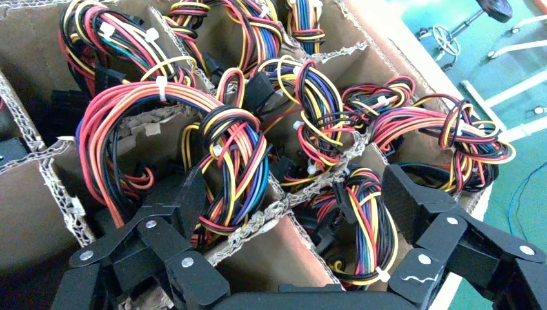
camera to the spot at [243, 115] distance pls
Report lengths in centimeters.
13.3 centimeters

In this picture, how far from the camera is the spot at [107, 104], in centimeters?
12.7 centimeters

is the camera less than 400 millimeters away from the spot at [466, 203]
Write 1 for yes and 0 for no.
1

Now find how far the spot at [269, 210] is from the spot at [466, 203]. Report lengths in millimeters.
166 millimeters

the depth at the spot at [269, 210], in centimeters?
16.3 centimeters

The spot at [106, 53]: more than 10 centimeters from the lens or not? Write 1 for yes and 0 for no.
1

